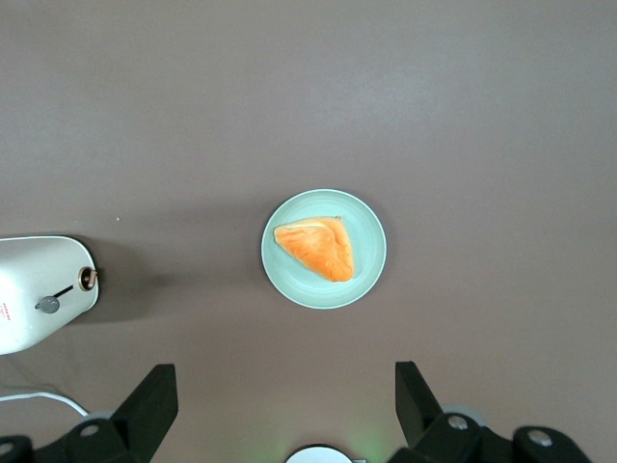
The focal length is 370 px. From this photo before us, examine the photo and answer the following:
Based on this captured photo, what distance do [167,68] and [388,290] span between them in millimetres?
501

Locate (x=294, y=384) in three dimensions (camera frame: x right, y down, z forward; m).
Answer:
(-0.033, 0.277, 0.673)

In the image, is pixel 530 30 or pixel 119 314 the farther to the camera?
pixel 119 314

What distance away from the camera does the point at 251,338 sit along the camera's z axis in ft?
2.15

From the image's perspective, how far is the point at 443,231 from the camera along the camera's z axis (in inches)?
24.10

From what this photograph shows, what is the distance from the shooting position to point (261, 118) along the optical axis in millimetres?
575

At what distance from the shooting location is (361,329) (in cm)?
65.0

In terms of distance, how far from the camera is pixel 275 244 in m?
0.61

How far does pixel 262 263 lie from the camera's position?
2.048ft

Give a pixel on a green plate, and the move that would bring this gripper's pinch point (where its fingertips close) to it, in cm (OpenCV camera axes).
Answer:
(371, 264), offset (10.6, 0.0, 45.7)

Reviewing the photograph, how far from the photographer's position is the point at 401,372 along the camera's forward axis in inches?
5.16

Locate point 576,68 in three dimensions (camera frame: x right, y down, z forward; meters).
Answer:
(0.399, -0.249, 0.557)

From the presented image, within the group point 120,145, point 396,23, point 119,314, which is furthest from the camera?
point 119,314

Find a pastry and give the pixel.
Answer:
(316,249)

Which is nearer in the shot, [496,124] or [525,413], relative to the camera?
[496,124]

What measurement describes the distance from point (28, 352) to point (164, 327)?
0.26m

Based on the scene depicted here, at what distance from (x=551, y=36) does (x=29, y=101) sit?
80.2 cm

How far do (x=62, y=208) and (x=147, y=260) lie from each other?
0.530 feet

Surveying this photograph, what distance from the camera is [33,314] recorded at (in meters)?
0.48
